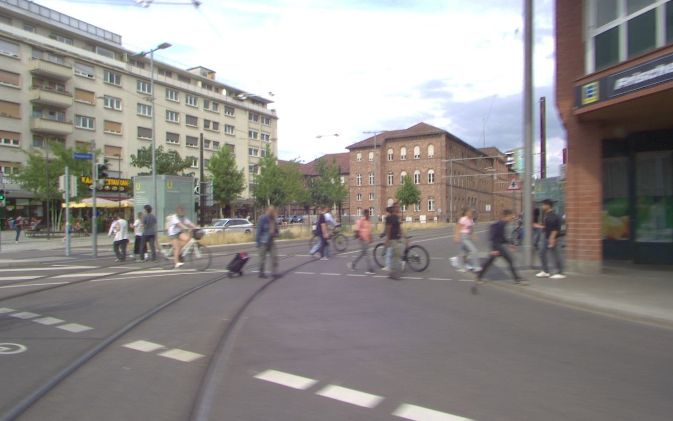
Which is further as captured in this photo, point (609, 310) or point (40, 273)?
point (40, 273)

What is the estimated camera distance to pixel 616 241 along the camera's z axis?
13.4 m

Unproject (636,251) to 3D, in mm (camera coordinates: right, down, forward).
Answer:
(8181, 1080, 12326)

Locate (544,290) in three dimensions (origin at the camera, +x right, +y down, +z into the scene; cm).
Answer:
(418, 156, 901)

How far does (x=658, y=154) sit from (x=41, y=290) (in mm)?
15485

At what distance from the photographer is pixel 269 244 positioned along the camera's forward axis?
10.7 meters

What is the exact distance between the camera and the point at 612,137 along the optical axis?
12844 millimetres

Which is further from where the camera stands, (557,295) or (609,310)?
(557,295)

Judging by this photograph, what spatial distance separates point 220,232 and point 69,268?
444 inches

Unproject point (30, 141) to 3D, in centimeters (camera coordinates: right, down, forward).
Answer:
(-3039, -658, 4186)

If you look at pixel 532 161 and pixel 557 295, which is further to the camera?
pixel 532 161

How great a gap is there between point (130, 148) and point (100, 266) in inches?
1696

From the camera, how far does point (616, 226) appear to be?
13425 mm

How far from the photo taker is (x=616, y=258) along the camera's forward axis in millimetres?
13387

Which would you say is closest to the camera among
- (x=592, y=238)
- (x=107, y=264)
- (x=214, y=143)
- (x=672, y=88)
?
(x=672, y=88)

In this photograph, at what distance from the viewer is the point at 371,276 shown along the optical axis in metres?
11.5

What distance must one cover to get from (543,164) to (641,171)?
1404 inches

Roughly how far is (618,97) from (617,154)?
16.6ft

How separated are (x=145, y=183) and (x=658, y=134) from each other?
29.6 meters

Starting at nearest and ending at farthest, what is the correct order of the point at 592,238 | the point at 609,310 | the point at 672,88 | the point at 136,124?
the point at 609,310 < the point at 672,88 < the point at 592,238 < the point at 136,124

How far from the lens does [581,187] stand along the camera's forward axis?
10872 millimetres

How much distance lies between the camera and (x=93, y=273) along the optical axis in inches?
455

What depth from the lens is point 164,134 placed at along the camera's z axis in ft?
183
